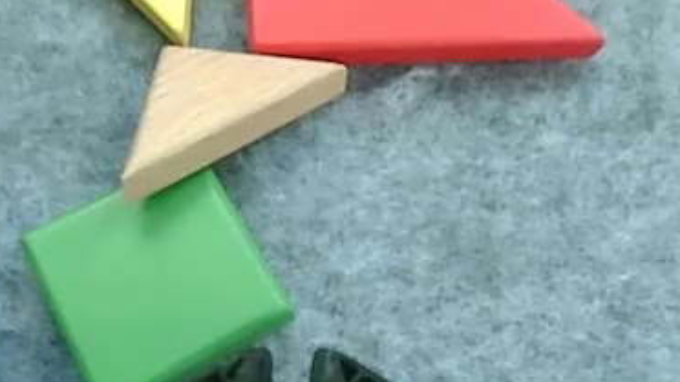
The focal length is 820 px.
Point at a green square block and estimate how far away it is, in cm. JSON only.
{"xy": [159, 287], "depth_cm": 13.9}
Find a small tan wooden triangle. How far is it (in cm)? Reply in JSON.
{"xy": [212, 101], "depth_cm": 14.6}
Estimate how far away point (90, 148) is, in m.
0.156
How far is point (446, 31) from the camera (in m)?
0.157
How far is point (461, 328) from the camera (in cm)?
15.3
